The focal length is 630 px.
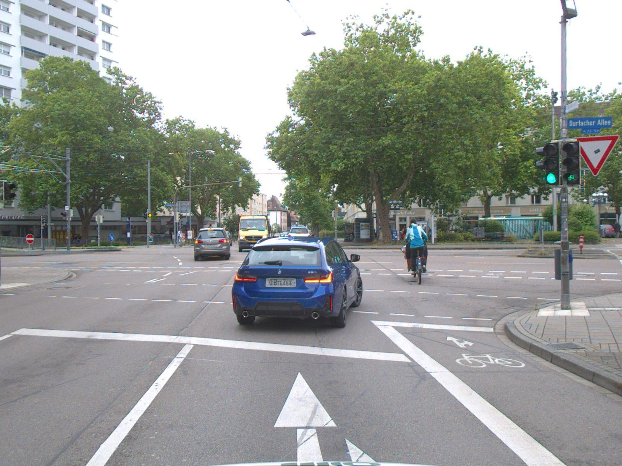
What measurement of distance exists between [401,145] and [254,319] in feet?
148

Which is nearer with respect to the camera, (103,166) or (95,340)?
(95,340)

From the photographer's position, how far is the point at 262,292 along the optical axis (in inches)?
376

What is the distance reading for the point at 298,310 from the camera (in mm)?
9361

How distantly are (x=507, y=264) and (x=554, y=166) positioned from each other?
11907 mm

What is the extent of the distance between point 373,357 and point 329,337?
1689 mm

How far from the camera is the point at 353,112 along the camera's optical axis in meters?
52.2

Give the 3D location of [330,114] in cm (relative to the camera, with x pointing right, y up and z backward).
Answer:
(163, 946, -5262)

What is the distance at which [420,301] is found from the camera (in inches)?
550

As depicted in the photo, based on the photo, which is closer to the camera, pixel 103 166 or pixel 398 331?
pixel 398 331

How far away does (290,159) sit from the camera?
2223 inches

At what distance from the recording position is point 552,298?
47.9 feet

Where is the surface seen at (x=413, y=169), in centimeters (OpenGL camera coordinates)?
(965, 566, -5918)

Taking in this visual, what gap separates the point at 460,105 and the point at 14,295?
142ft

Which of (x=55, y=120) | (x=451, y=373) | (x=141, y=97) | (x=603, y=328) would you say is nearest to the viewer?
(x=451, y=373)

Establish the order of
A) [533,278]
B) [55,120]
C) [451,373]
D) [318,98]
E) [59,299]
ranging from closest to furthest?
[451,373] < [59,299] < [533,278] < [318,98] < [55,120]

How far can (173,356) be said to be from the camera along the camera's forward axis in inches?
313

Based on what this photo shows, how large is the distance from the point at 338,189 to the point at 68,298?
60844 millimetres

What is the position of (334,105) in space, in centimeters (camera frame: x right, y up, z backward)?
(200, 1028, -5322)

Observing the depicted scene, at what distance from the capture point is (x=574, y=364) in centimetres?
714

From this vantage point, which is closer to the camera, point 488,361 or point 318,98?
point 488,361

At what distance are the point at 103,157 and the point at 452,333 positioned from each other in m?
66.8

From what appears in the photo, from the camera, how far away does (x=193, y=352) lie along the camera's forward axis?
809cm
